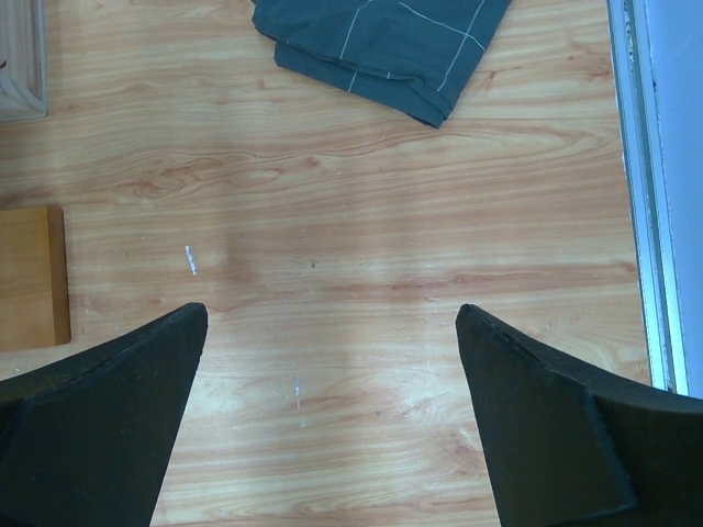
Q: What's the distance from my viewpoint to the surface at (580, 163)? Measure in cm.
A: Estimated at 35.7 cm.
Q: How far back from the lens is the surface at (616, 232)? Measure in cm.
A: Close to 35.4 cm.
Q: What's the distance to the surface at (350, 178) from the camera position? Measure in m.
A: I'd estimate 0.367 m.
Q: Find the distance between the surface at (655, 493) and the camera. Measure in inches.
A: Somewhere near 2.3 in.
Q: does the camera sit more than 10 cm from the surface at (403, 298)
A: yes
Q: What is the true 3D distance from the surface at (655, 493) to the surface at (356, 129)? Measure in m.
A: Straight line: 0.345 m.
